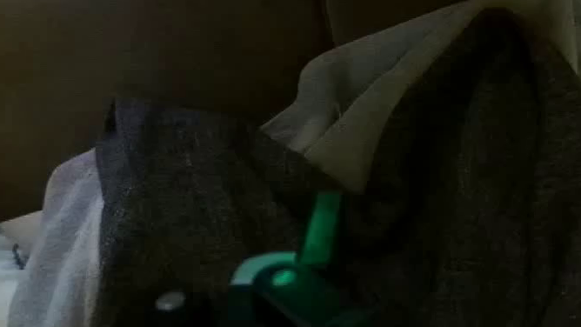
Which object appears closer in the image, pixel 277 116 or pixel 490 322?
pixel 490 322

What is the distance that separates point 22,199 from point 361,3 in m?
0.485

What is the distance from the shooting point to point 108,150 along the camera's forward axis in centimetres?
76.8

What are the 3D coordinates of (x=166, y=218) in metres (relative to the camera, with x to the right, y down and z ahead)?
(-0.126, 0.057, 0.699)

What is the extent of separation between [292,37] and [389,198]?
0.247 meters

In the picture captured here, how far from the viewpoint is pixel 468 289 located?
64.8cm

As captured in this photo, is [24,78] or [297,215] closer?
[297,215]

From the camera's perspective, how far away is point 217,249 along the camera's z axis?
2.268 feet

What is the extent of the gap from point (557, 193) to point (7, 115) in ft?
2.200

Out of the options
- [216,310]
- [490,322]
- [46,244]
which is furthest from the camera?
[46,244]

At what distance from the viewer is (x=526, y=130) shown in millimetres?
670

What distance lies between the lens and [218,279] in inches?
27.20

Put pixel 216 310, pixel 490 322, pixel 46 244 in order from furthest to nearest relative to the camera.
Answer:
pixel 46 244, pixel 490 322, pixel 216 310

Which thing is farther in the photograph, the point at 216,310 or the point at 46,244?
the point at 46,244

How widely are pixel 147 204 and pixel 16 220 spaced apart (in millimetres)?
247

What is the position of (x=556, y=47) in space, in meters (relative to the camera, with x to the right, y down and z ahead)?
(0.298, -0.131, 0.680)

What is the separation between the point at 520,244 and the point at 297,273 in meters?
0.602

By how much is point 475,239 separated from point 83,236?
0.430 m

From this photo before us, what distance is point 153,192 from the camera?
707 millimetres

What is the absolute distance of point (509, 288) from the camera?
66.1 cm

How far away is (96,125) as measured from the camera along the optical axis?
2.769 ft

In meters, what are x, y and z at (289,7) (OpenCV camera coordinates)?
(-0.001, -0.198, 0.813)

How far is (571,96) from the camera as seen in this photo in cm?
65.4
